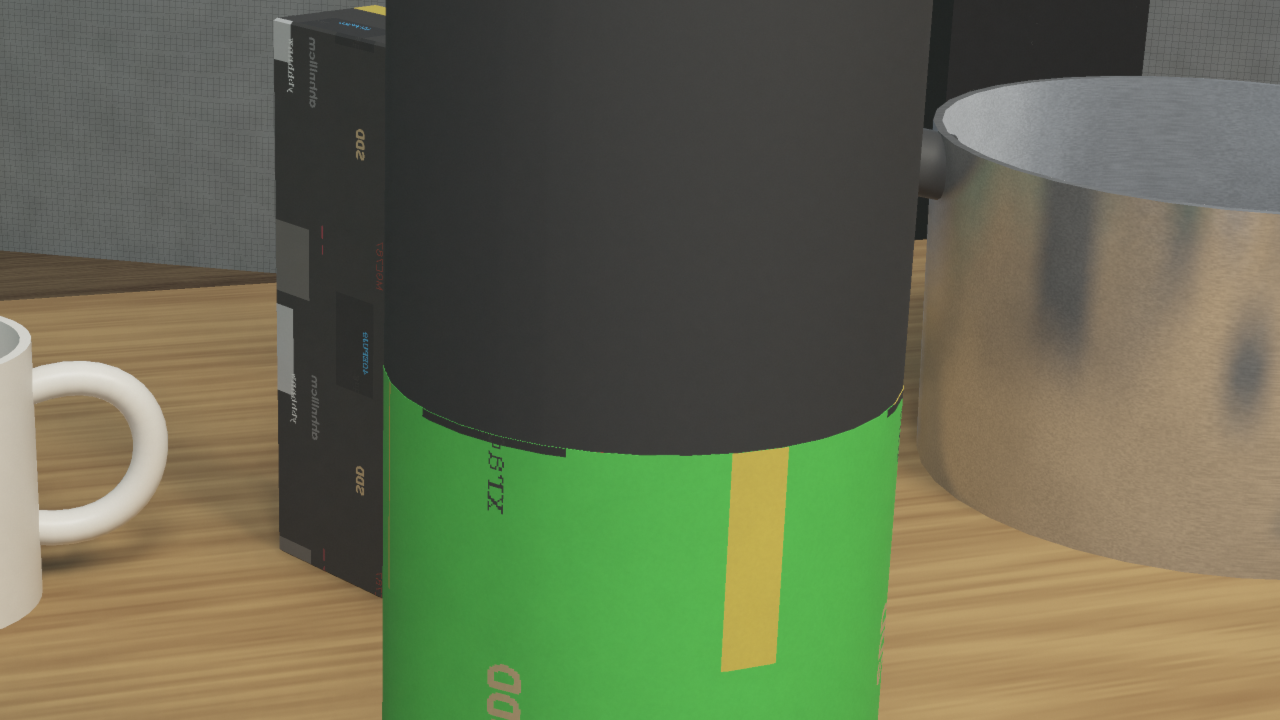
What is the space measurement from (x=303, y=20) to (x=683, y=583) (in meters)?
0.331

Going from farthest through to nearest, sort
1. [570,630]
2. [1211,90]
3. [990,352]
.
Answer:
[1211,90], [990,352], [570,630]

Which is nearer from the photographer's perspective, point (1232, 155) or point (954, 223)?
point (954, 223)

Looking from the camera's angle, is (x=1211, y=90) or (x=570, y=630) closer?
(x=570, y=630)

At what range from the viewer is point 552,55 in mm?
341

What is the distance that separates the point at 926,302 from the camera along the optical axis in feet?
2.591

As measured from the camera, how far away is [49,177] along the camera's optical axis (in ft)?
11.749

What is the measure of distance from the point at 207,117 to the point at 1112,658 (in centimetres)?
299.2

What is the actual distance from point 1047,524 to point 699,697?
38.3cm

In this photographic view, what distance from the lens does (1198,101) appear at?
0.864 m

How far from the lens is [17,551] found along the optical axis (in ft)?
2.127

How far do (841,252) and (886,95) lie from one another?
25mm

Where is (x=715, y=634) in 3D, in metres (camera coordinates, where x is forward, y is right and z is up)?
(0.369, 0.012, -0.043)

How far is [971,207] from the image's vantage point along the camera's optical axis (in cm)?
73.8

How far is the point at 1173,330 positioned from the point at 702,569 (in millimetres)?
365

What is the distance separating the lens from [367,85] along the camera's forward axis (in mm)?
633

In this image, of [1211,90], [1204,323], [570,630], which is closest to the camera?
[570,630]

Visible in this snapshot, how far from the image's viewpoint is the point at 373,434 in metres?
0.662

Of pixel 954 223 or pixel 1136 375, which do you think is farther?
pixel 954 223

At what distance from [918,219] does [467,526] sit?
1.235 m

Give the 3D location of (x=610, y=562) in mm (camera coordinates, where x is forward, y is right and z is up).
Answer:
(363, -5, -31)

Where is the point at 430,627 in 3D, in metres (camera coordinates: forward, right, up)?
(0.383, -0.034, -0.044)

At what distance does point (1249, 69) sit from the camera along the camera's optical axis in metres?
3.250
